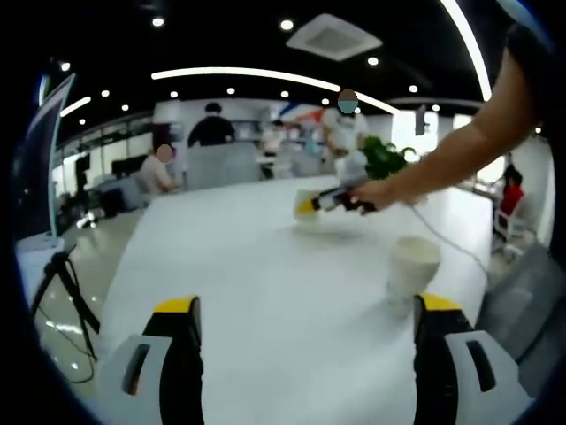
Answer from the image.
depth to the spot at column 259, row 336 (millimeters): 208
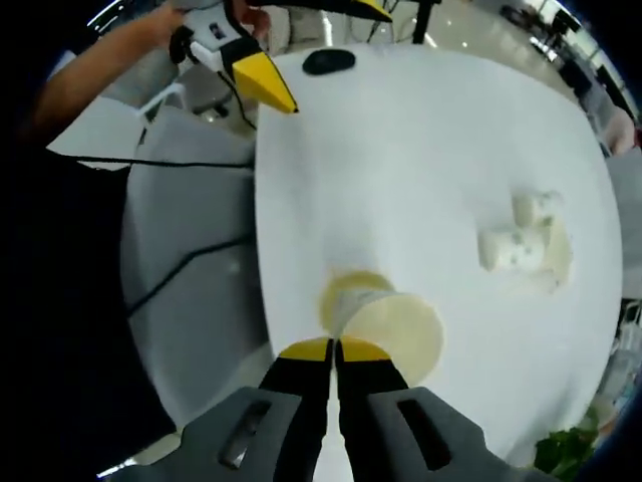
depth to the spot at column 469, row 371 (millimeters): 234
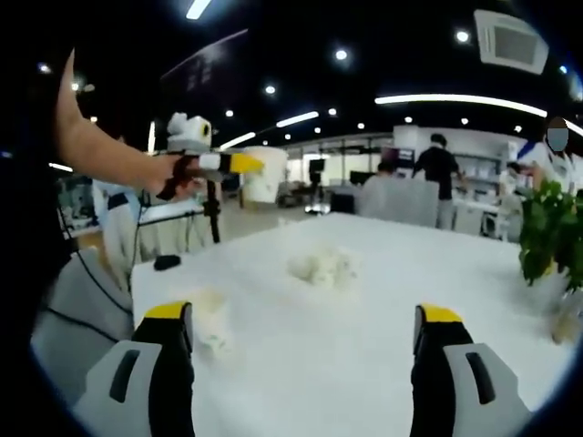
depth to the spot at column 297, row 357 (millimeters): 233
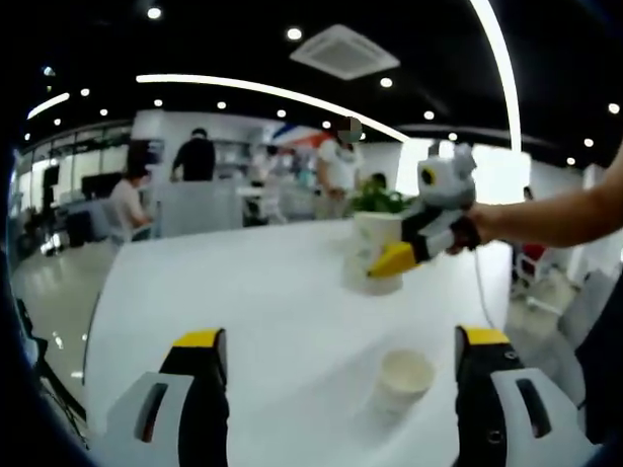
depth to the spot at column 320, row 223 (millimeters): 1411
